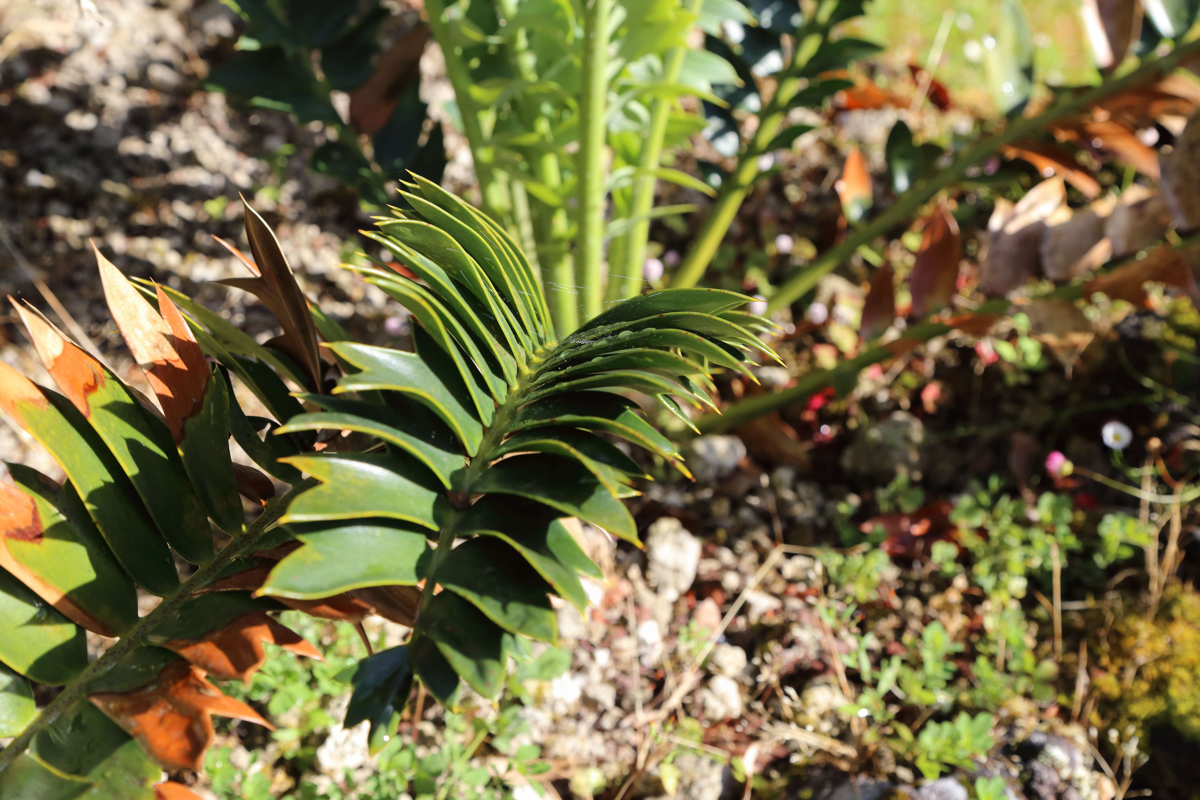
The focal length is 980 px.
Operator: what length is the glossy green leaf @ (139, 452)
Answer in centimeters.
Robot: 15.7cm
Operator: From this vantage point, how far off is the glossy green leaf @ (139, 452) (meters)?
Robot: 0.512m
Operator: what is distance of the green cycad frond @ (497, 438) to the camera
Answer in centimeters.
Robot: 50.3cm
